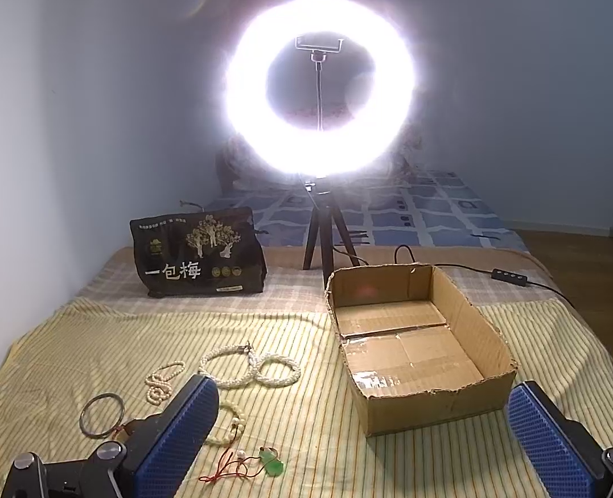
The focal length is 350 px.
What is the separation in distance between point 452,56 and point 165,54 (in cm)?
133.4

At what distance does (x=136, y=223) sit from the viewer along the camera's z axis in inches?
22.80

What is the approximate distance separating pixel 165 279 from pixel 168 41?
0.792m

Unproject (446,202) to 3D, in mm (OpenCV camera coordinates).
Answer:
(482, -169, 1145)

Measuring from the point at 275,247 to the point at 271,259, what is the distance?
0.062 metres

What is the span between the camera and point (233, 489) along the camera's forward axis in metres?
0.265

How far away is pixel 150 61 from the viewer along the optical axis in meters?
0.847

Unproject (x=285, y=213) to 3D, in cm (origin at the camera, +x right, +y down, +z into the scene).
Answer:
(-6.4, -10.6, 105.4)

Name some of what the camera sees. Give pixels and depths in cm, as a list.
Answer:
- pendant [273,464]: 29.0 cm
- open cardboard box [415,336]: 44.7 cm

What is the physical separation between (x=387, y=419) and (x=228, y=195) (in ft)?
3.859

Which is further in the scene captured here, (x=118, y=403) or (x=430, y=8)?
(x=430, y=8)

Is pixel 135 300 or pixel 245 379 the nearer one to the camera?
pixel 245 379

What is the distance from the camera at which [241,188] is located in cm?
137.8

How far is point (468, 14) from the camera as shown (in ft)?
4.423

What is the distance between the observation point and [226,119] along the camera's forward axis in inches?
54.96

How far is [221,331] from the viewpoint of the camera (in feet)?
1.637

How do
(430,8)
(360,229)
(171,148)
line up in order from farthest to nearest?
(430,8) > (171,148) > (360,229)

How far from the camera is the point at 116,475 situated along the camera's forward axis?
0.059m
